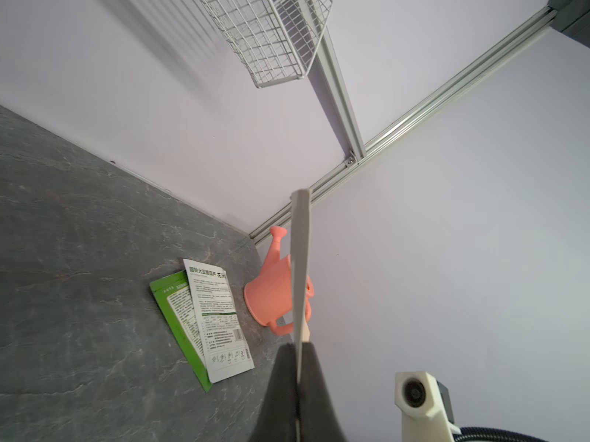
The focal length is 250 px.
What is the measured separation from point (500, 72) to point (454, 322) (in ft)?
2.02

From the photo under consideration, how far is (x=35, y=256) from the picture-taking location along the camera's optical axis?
0.757 ft

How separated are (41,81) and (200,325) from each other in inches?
14.19

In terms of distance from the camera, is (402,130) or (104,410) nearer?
(104,410)

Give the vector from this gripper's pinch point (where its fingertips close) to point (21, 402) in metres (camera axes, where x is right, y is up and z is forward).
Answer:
(-0.194, -0.072, 0.079)

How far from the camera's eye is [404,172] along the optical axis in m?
0.68

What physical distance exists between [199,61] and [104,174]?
219 millimetres

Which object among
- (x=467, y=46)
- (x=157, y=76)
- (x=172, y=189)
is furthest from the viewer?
(x=467, y=46)

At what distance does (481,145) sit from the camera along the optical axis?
0.62 meters

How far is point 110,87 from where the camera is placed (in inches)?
13.58

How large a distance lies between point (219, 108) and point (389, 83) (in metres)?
0.40

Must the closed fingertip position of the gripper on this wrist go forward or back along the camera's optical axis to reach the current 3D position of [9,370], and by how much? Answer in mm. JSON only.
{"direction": "forward", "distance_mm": 82}

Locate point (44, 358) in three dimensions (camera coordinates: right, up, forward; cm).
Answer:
(-20.3, -10.5, 19.8)

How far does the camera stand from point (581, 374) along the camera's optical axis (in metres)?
0.44

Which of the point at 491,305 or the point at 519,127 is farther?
the point at 519,127

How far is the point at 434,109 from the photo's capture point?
687 millimetres

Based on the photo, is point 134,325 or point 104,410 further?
point 134,325

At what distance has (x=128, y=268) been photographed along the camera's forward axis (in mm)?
311

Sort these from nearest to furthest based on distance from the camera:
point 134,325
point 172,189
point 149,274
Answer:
point 134,325
point 149,274
point 172,189

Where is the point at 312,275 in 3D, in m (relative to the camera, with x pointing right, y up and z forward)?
(0.049, -0.140, 0.686)

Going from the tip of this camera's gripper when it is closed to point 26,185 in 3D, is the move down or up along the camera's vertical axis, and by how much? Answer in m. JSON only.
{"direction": "up", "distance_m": 0.085}

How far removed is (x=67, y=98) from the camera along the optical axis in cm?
32.9

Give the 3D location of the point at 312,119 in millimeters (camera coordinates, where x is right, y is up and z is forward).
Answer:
(41, 219, 573)

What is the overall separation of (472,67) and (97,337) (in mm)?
926

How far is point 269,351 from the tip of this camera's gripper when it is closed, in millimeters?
431

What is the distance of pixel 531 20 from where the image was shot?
2.098 ft

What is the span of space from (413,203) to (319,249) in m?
0.27
